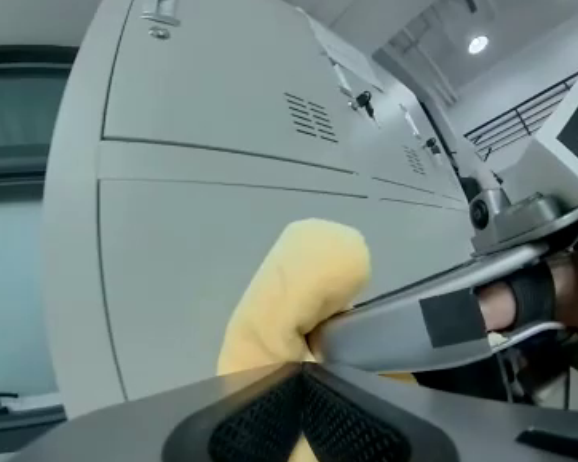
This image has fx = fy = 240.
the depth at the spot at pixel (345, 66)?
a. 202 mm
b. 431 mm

b

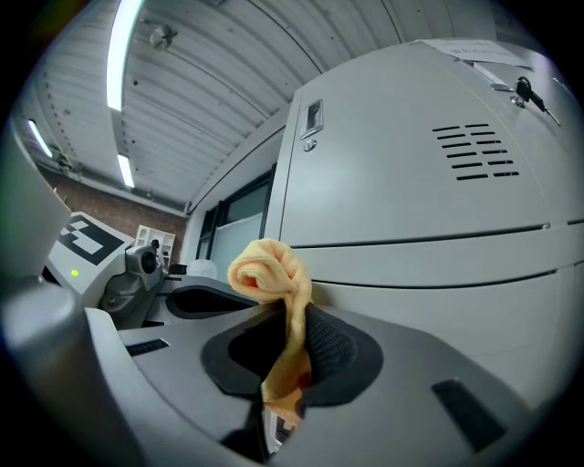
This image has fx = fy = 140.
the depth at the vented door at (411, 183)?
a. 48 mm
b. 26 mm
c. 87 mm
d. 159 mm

c

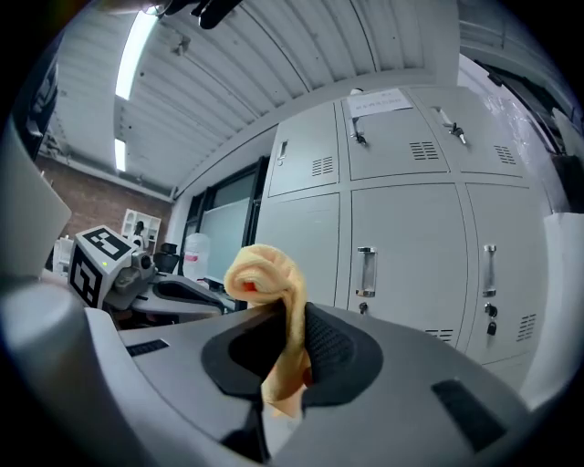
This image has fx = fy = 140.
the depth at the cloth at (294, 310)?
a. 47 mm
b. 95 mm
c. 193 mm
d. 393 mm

b

